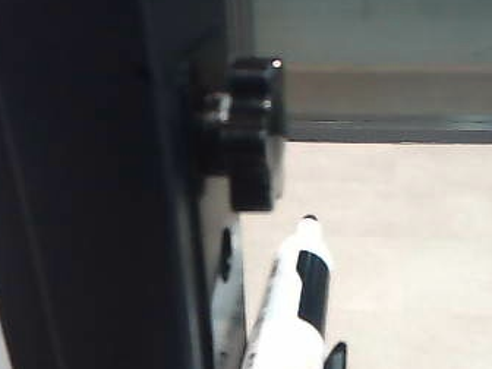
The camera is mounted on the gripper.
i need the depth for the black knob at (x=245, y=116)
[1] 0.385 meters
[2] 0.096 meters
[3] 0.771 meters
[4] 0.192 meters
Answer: 2
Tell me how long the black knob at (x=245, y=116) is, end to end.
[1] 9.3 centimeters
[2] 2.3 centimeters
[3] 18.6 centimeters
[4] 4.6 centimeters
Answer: 2
